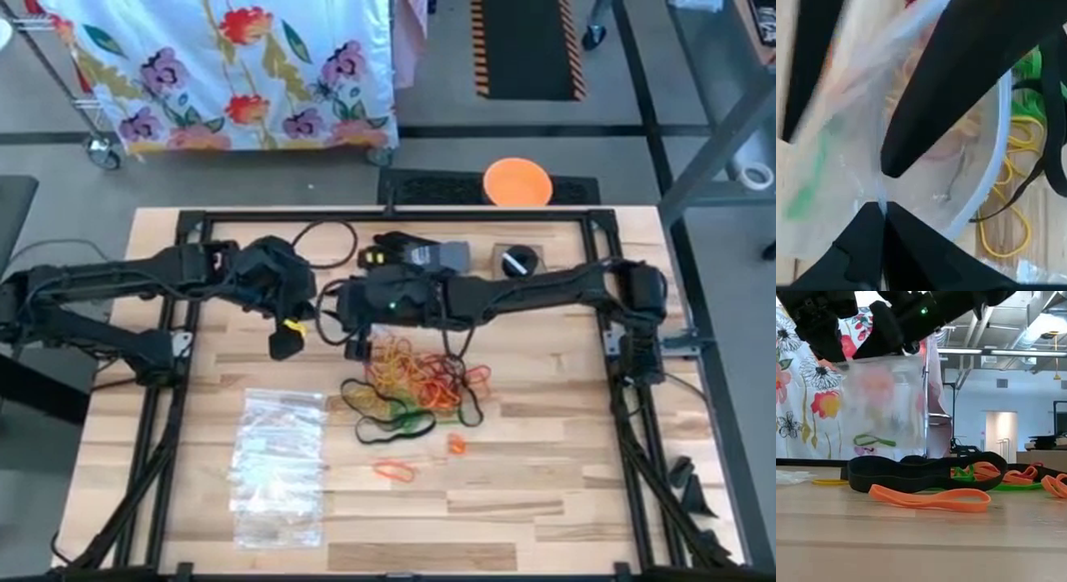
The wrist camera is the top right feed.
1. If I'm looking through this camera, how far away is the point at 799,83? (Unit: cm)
Depth: 7.6 centimetres.
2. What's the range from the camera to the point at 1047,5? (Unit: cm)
The depth is 8.2 centimetres.
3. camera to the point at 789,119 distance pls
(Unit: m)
About 0.079 metres from the camera.
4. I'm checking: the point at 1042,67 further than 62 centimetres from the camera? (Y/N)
N
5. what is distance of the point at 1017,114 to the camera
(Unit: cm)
32.9 centimetres, roughly.
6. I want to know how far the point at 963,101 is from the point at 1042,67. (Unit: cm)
Roughly 26.2 centimetres in a straight line.
